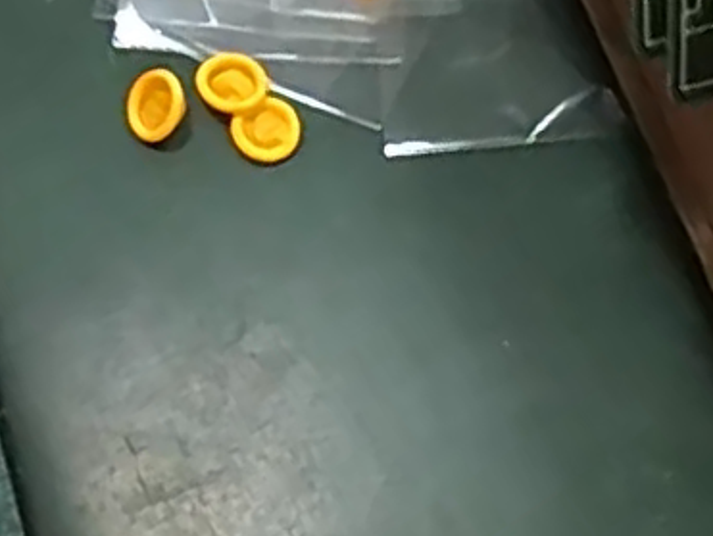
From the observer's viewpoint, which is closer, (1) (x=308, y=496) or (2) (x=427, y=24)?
(1) (x=308, y=496)

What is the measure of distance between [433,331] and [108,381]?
0.294ft

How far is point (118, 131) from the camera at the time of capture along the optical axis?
12.91 inches

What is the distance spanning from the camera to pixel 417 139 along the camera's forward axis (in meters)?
0.329

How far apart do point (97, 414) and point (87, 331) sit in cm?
2.5

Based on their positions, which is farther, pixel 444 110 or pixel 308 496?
pixel 444 110

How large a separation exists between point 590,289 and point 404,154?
0.223ft

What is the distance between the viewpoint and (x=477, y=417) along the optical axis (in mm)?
296

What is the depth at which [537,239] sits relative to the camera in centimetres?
31.4

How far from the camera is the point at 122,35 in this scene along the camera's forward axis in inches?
13.42

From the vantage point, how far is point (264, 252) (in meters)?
0.317

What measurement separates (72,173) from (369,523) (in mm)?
133

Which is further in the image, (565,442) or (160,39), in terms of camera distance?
(160,39)

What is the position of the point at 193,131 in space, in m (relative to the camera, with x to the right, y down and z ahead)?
(-0.048, -0.040, 0.328)

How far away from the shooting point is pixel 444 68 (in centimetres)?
33.8

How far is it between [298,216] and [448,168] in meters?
0.047

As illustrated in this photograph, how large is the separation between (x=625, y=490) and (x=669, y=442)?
0.018 meters

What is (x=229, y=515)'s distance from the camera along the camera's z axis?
0.283 meters

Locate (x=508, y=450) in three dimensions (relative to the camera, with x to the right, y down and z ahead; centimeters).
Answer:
(4.0, 4.9, 29.3)

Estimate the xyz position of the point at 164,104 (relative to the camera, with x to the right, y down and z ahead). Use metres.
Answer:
(-0.056, -0.048, 0.324)

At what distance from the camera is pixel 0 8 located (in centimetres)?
34.7
